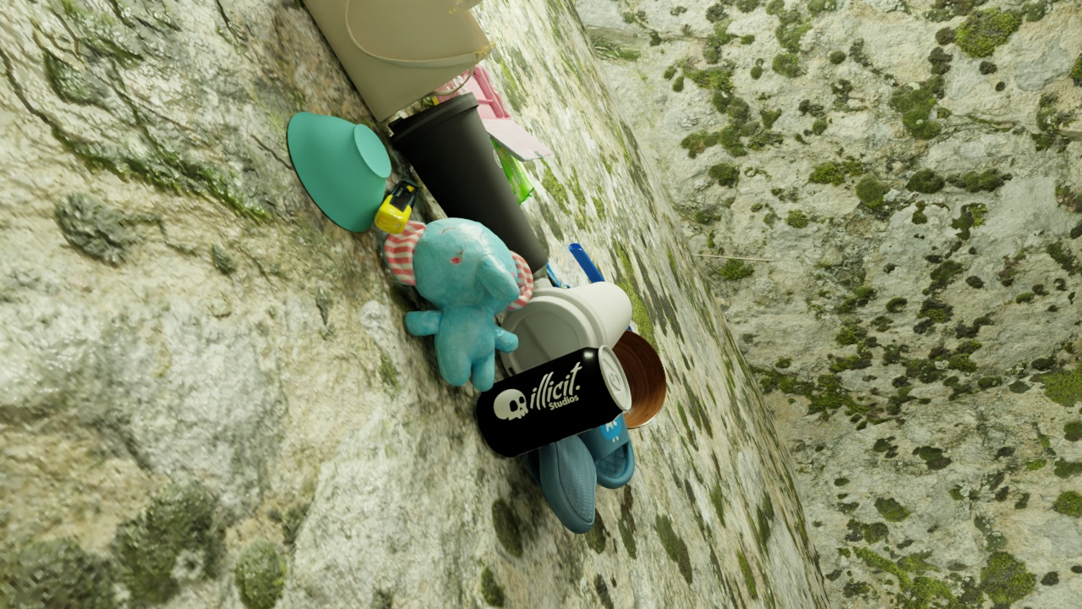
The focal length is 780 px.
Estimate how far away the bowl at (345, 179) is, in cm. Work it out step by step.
Opposite edges: (338, 117), (339, 226)
Actual size ~ 10.1 cm
Size in pixels = sqrt((339 - 338)**2 + (226 - 117)**2) = 109 px
Distance from the camera = focal length * actual size / size in pixels = 780 * 10.1 / 109 = 72.3 cm
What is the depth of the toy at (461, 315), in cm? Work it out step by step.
Opposite edges: (457, 218), (457, 387)
Actual size ~ 16.8 cm
Size in pixels = 387 - 218 = 169 px
Distance from the camera = focal length * actual size / size in pixels = 780 * 16.8 / 169 = 77.5 cm
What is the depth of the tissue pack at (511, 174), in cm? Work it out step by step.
Opposite edges: (492, 139), (522, 204)
Actual size ~ 10.7 cm
Size in pixels = sqrt((522 - 492)**2 + (204 - 139)**2) = 72 px
Distance from the camera = focal length * actual size / size in pixels = 780 * 10.7 / 72 = 115.9 cm
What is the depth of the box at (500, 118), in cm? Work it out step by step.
Opposite edges: (458, 77), (526, 160)
Actual size ~ 14.7 cm
Size in pixels = sqrt((526 - 458)**2 + (160 - 77)**2) = 107 px
Distance from the camera = focal length * actual size / size in pixels = 780 * 14.7 / 107 = 107.2 cm
